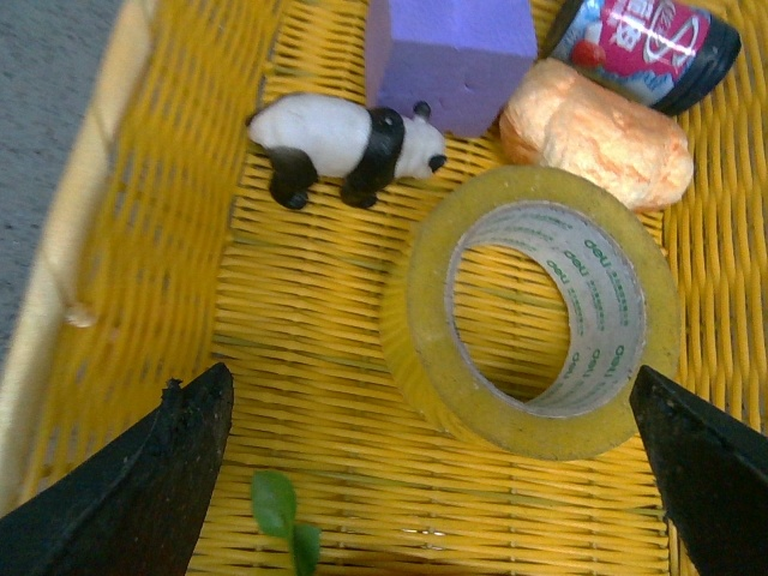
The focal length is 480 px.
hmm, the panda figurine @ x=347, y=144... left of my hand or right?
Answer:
It's left for the panda figurine @ x=347, y=144.
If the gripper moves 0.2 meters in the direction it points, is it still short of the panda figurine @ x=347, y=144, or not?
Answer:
nope
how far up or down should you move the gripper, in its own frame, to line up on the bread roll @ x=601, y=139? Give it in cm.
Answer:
Move the gripper 2.4 centimeters up.
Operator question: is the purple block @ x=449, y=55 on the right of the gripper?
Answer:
yep
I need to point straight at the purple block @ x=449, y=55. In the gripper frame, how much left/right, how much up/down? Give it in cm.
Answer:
Move 1.5 centimeters right and 5.5 centimeters up.
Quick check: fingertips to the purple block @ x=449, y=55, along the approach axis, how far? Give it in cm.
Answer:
The purple block @ x=449, y=55 is 12.1 centimeters ahead.
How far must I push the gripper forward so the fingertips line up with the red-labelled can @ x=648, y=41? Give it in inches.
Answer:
6.8 inches more.
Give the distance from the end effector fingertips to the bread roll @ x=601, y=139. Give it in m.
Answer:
Around 0.149 meters, I'd say.
